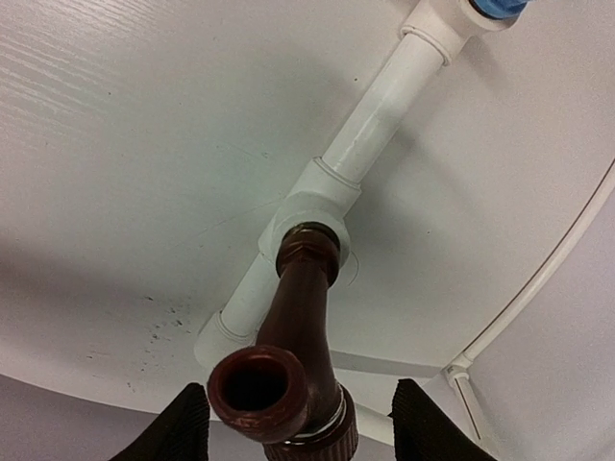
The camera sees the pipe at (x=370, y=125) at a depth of 16.3 cm.
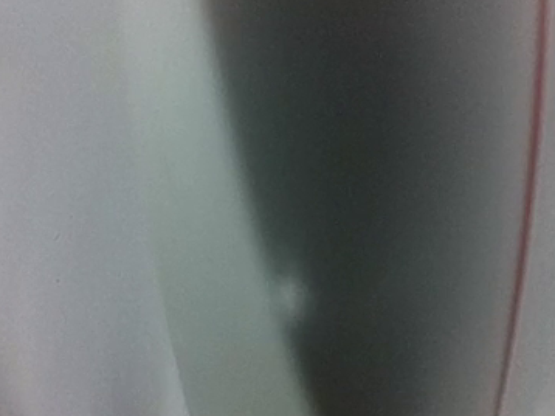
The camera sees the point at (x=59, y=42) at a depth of 32.1 cm.
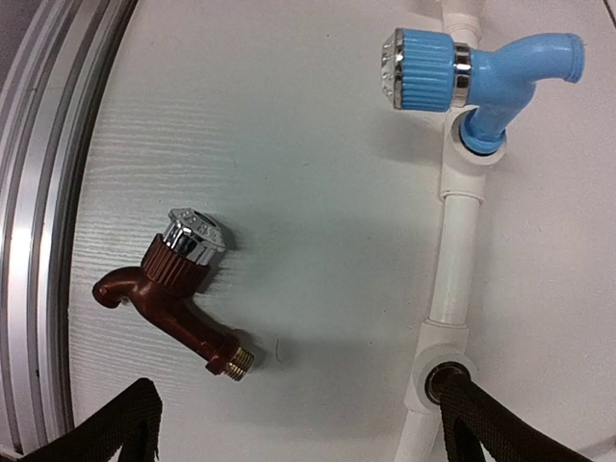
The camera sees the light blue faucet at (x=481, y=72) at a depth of 11.0 cm.
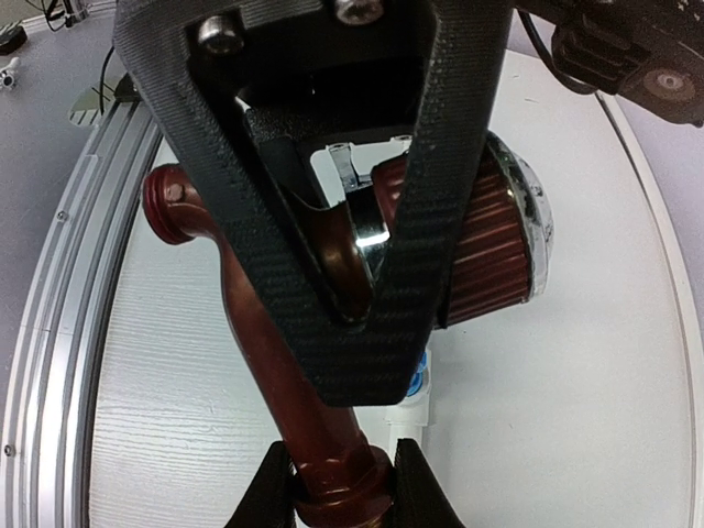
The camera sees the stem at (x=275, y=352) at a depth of 7.7 cm.
